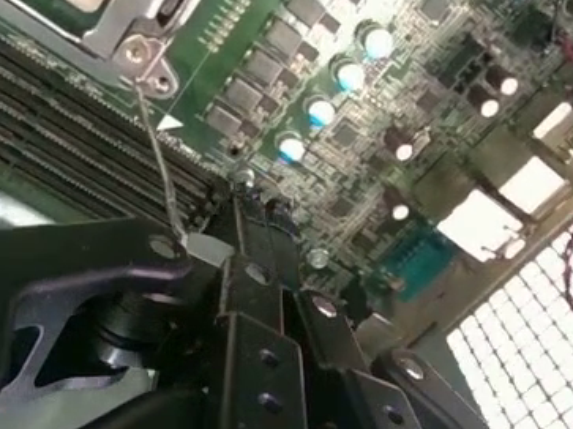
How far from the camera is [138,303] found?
0.104m

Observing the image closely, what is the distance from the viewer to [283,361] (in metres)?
0.092

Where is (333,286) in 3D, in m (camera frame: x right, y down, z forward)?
(0.017, 0.027, 0.241)

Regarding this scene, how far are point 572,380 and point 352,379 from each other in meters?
0.093

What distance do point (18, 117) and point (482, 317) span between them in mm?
160

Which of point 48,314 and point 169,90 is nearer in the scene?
point 48,314

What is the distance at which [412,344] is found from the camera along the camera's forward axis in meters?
0.219

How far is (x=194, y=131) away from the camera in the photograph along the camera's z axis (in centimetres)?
20.6

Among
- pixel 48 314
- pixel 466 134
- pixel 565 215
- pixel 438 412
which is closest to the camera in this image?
pixel 48 314

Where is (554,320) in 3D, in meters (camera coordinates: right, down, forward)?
(0.073, 0.030, 0.180)

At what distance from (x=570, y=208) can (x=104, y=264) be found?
0.151 meters

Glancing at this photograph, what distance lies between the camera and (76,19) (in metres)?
0.182

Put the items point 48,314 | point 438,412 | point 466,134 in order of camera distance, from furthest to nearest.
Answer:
point 466,134 → point 438,412 → point 48,314

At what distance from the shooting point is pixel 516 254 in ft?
0.670

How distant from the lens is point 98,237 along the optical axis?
101 millimetres

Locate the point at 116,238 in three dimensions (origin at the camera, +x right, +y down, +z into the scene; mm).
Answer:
(-29, 4, 103)

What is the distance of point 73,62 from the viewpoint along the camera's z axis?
0.190 metres

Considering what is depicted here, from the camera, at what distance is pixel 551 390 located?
0.168 m

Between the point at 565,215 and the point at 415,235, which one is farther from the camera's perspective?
the point at 415,235

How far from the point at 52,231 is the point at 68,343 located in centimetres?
2.1

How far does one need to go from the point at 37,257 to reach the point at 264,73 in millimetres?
119

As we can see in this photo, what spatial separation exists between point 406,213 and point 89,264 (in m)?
0.141
